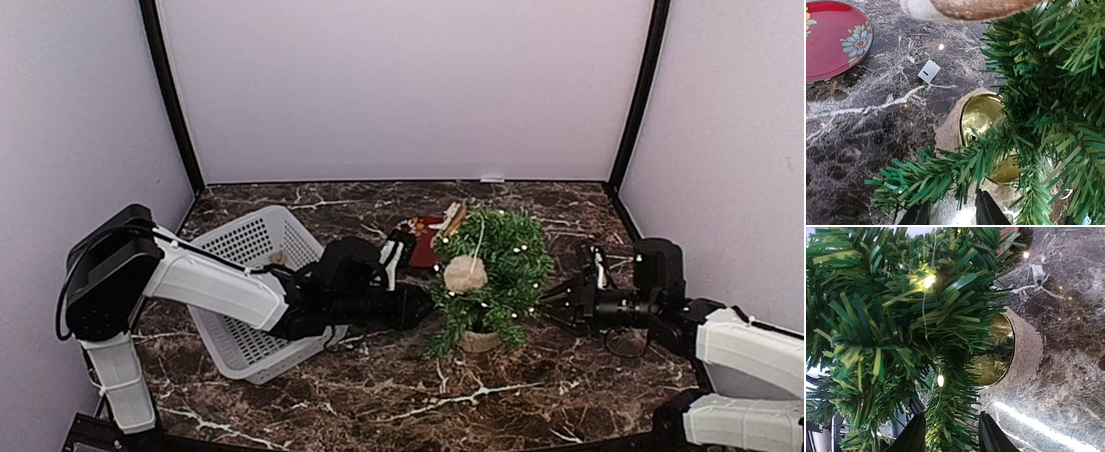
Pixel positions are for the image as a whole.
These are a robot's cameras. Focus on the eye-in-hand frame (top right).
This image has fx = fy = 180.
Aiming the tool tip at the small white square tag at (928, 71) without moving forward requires 3 cm to the left and 3 cm up.
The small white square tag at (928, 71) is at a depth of 25 cm.
